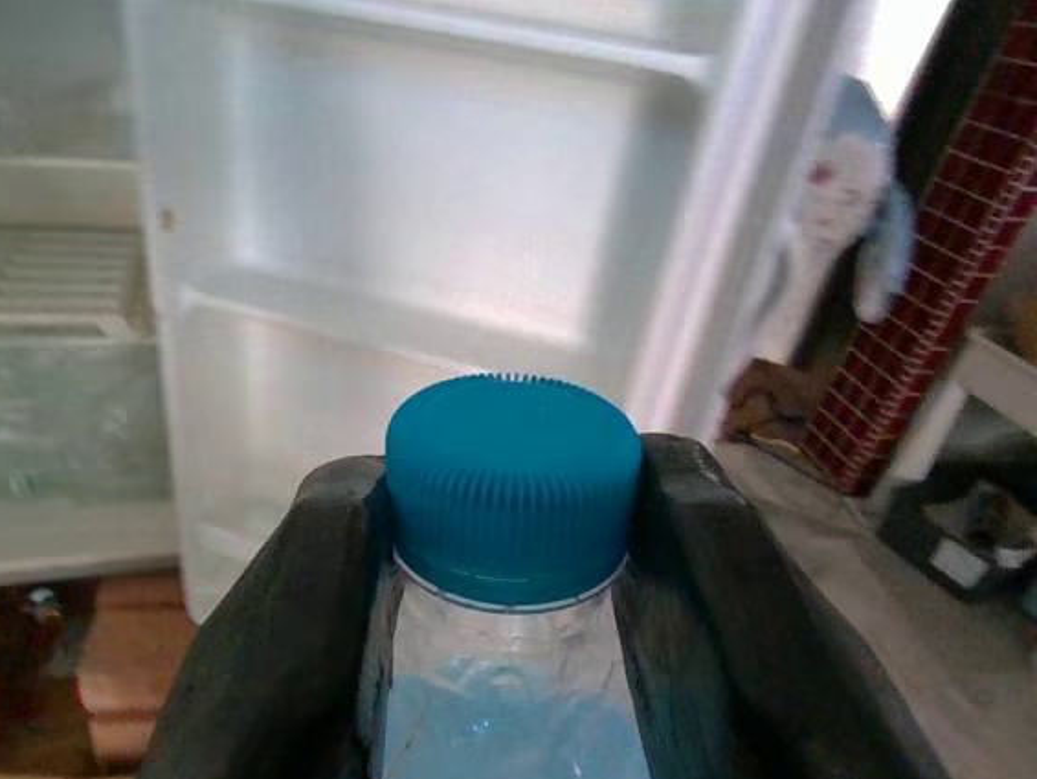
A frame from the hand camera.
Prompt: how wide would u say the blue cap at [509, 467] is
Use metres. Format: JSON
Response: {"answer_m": 0.027}

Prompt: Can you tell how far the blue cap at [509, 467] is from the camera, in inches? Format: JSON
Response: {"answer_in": 3.1}

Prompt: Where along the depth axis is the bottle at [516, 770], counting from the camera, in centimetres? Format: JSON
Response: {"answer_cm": 9.9}

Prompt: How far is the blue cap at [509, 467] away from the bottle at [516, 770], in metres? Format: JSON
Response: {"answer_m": 0.046}

